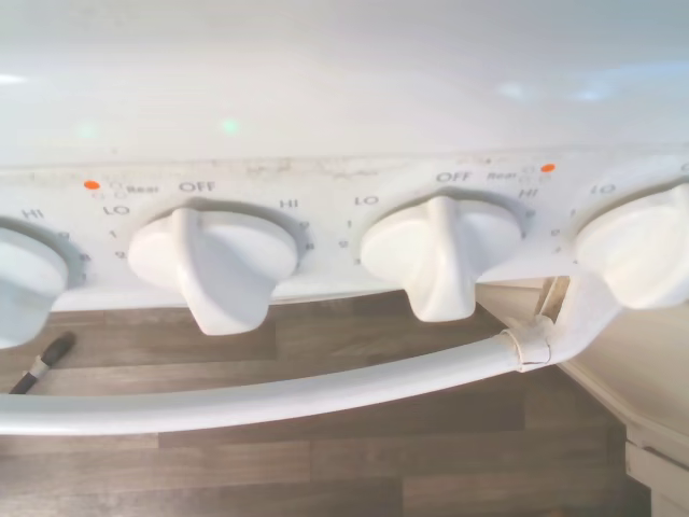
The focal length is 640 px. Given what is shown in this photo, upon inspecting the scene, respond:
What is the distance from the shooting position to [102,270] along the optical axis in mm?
210

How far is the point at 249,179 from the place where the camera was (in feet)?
0.564

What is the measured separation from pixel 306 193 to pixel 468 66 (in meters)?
0.057

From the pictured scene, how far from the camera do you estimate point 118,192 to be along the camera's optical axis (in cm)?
17.3

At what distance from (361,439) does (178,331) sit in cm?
34.9

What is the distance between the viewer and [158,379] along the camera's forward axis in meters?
1.049

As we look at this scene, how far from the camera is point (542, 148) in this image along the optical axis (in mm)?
169

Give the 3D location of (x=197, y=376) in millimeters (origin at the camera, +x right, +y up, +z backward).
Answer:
(-254, -186, -1054)

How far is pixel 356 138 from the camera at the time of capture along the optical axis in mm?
159

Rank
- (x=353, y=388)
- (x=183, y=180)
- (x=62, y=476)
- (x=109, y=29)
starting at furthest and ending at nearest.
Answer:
(x=62, y=476)
(x=353, y=388)
(x=183, y=180)
(x=109, y=29)

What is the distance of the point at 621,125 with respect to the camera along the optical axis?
165 mm

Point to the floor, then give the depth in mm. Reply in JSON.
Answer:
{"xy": [322, 474], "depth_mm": 1062}

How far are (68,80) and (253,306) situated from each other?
3.35 inches

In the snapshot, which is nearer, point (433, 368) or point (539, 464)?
point (433, 368)

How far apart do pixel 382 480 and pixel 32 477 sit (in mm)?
556

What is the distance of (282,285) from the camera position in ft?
0.750

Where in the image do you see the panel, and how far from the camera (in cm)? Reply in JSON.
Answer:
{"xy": [346, 182], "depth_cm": 17.7}

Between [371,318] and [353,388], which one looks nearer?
[353,388]

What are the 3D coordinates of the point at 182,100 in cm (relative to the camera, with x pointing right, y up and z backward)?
(-3.8, 3.6, -14.5)
